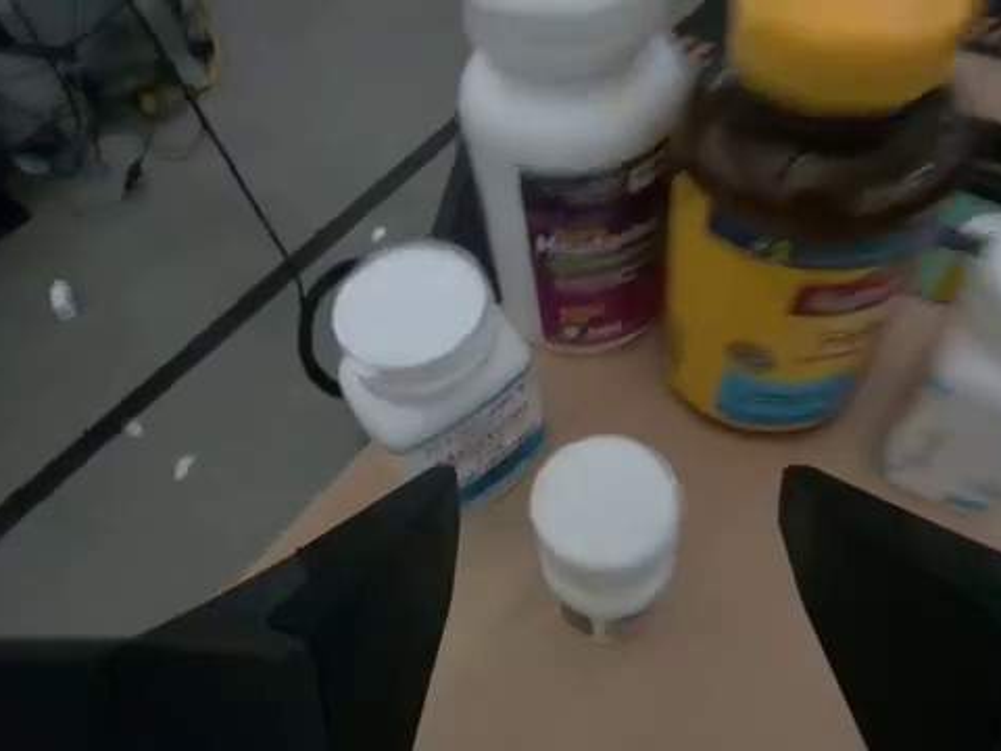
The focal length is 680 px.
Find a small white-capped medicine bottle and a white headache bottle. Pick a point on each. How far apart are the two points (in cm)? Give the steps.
Small white-capped medicine bottle: pixel (603, 489), depth ≈ 15.3 cm
White headache bottle: pixel (576, 76), depth ≈ 16.8 cm
Difference across the image ≈ 10.1 cm
Depth difference = 16.8 - 15.3 = 1.5 cm
Total distance = sqrt(difference across the image^2 + depth difference^2) = sqrt(10.1^2 + 1.5^2) = 10.2 cm
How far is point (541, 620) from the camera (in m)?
0.20
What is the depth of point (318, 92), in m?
1.94
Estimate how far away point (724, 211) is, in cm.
15.9
